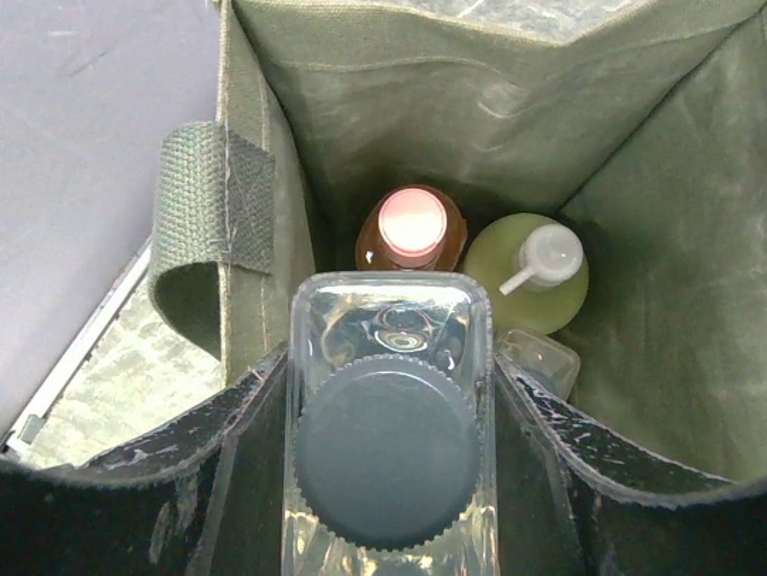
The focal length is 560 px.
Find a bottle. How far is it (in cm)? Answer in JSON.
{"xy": [525, 257], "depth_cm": 28.6}
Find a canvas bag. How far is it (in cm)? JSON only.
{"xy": [682, 132], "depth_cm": 25.2}
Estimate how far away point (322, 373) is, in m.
0.135
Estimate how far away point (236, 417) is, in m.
0.096
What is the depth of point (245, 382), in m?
0.116
